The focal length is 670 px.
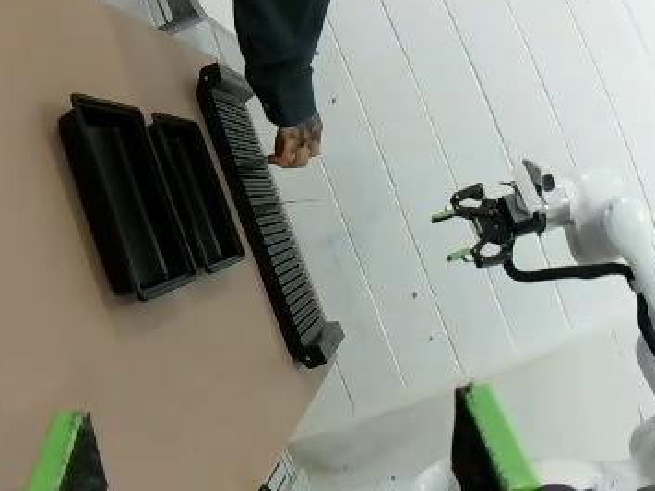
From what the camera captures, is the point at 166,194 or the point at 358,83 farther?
the point at 358,83

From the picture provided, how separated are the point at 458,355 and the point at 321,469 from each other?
617 mm

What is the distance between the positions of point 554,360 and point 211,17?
1.498 m

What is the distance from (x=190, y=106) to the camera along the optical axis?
92.4 centimetres

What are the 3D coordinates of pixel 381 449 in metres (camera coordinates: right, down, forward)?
(0.184, 0.688, 2.178)

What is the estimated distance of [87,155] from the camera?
0.543 meters

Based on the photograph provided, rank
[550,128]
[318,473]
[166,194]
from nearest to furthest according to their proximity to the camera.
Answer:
[166,194]
[550,128]
[318,473]

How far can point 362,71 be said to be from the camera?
212.3 centimetres

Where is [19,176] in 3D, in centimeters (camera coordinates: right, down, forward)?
(-23.5, -5.1, 47.0)

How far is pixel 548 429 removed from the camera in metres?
2.055

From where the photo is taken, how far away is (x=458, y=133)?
81.91 inches

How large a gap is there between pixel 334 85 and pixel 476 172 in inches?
21.31

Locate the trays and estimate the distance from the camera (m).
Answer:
(115, 196), 0.607 m

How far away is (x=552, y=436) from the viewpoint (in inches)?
80.81

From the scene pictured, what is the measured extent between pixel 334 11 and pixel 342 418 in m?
1.363

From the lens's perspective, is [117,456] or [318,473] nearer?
[117,456]

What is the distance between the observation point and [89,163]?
21.43 inches

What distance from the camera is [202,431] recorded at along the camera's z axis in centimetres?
61.7
